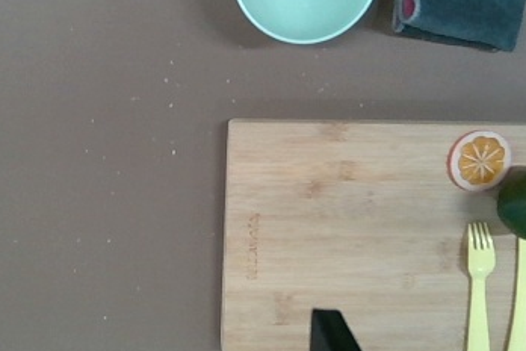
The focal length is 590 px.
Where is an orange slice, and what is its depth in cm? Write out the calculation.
Pixel: (478, 164)
Edge pixels: (449, 160), (511, 160)
Span in pixels = 511 − 449 = 62 px
Physical span ≈ 5.8 cm
Distance from the camera = focal length × physical span / span in pixels = 590 × 5.8 / 62 = 55.2 cm
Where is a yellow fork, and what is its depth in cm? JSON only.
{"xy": [478, 235], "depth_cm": 54.7}
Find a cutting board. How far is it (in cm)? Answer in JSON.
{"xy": [348, 214], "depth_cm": 54.8}
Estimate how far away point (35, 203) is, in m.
0.559
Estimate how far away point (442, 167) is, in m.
0.539
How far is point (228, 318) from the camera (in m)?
0.571
